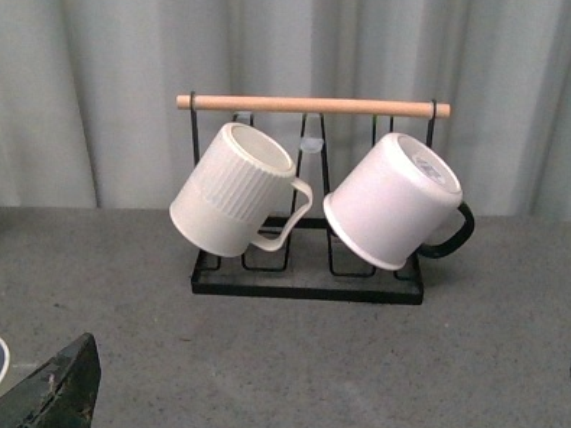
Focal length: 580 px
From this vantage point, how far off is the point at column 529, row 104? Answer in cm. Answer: 63.4 cm.
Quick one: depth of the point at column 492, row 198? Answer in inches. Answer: 27.8 in.
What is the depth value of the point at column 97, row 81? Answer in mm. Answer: 644 mm.
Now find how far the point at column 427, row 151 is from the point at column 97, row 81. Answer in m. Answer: 0.373 m.
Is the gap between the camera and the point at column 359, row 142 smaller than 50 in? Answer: Yes.
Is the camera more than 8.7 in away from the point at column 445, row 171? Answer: Yes.
